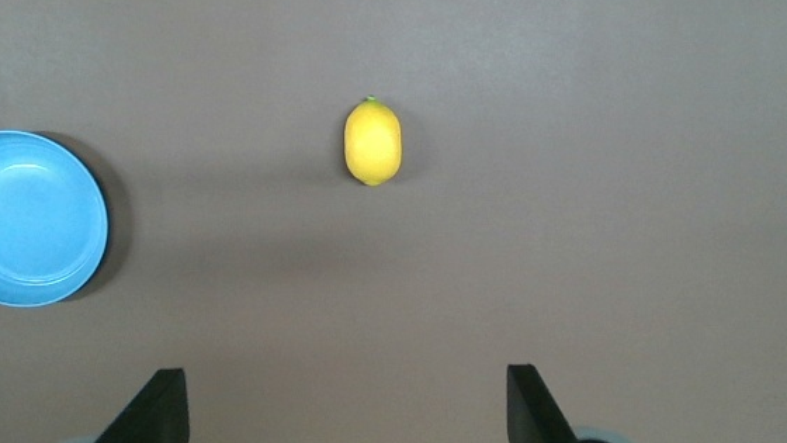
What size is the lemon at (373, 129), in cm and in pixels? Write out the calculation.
Real span ≈ 9.2 cm
Edge pixels: (373, 96), (373, 184)
Span in the image = 184 − 96 = 88 px
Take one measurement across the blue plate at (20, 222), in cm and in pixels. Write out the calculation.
Real span ≈ 19.6 cm
Edge pixels: (19, 132), (19, 305)
Span in the image = 305 − 132 = 173 px
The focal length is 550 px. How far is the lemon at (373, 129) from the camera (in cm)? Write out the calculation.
Distance from the camera = focal length × real span ÷ span in the image = 550 × 9.2 ÷ 88 = 57.5 cm
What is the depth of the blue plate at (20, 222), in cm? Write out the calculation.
Distance from the camera = focal length × real span ÷ span in the image = 550 × 19.6 ÷ 173 = 62.3 cm
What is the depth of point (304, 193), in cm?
61.5
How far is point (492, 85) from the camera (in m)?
0.596
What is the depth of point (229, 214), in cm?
61.8
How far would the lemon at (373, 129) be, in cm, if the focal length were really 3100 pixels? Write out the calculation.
Distance from the camera = focal length × real span ÷ span in the image = 3100 × 9.2 ÷ 88 = 324.1 cm
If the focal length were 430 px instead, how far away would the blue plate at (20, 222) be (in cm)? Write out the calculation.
Distance from the camera = focal length × real span ÷ span in the image = 430 × 19.6 ÷ 173 = 48.7 cm
